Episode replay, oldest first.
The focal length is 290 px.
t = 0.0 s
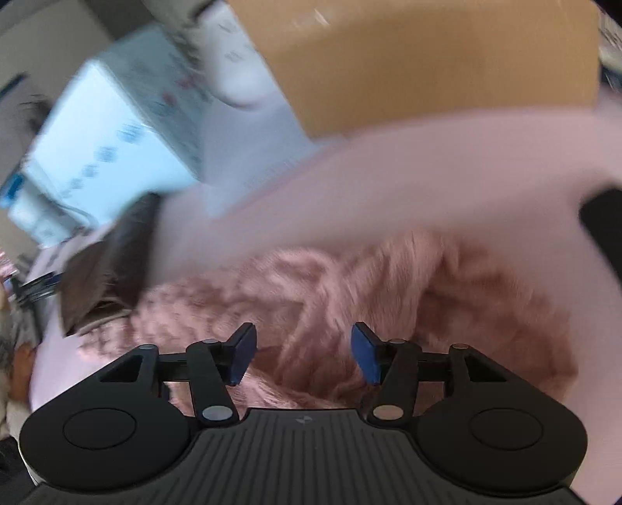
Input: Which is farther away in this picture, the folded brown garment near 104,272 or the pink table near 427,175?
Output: The folded brown garment.
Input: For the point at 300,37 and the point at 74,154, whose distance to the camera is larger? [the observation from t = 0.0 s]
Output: The point at 74,154.
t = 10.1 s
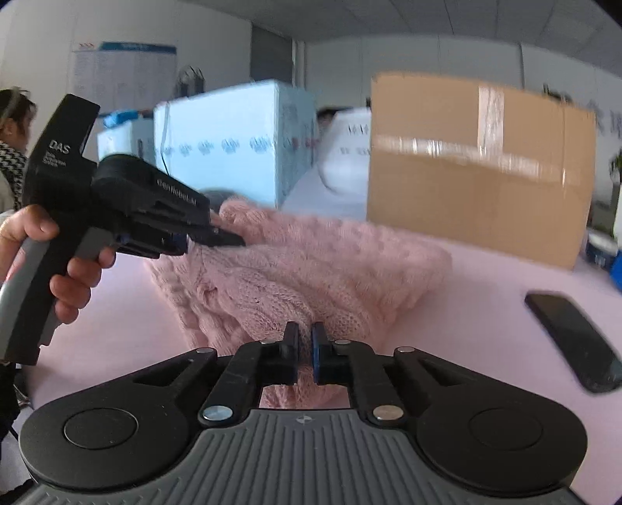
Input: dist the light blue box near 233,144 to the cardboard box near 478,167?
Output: 19.8in.
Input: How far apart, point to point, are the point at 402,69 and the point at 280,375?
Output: 181.5in.
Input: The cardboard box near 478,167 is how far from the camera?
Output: 15.0in.
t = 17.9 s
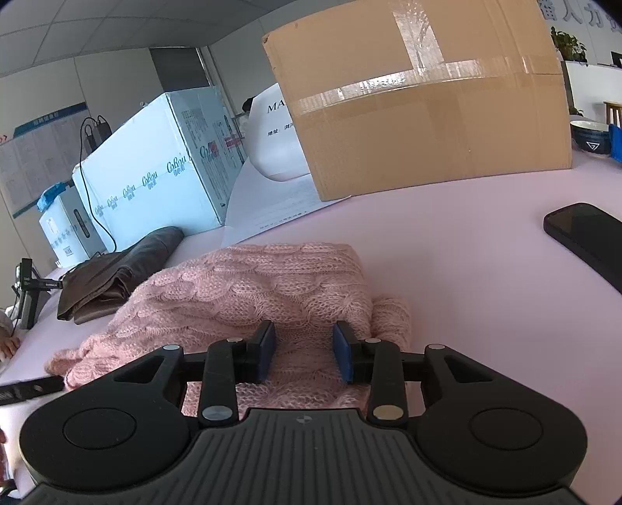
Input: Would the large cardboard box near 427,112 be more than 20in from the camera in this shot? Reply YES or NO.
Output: NO.
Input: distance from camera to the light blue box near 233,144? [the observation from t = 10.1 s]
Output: 23.9in.
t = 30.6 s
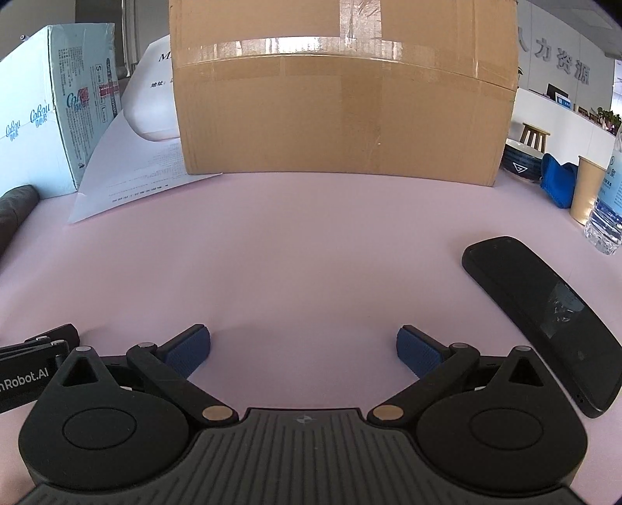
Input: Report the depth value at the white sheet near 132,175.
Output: 13.5in.
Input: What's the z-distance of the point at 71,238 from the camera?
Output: 8.9in.
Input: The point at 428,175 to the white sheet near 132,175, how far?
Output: 15.4in.
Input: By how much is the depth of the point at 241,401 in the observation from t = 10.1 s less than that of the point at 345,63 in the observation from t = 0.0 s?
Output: 7.6in.
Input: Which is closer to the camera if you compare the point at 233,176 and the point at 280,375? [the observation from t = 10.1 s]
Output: The point at 280,375.
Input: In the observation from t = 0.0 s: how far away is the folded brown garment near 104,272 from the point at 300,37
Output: 15.2in.
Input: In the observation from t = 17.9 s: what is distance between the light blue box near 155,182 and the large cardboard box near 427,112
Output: 19.8in.
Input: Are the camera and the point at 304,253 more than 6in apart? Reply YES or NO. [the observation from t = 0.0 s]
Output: YES.
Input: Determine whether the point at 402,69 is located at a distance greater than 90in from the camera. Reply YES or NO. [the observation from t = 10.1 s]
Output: YES.
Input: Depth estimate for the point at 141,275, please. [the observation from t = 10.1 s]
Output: 12.5in.
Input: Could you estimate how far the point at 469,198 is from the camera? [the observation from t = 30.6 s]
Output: 11.0in.
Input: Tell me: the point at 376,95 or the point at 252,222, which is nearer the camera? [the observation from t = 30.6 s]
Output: The point at 252,222.
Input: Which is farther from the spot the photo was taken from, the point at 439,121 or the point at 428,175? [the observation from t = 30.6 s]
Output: The point at 428,175.
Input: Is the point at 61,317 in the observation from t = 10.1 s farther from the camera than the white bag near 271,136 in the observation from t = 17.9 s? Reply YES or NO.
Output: NO.
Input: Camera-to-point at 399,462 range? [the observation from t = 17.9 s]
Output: 1.7in.
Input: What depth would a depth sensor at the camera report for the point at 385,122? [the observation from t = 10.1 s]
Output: 17.3in.
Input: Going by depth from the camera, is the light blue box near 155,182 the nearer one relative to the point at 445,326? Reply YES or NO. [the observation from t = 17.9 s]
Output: NO.
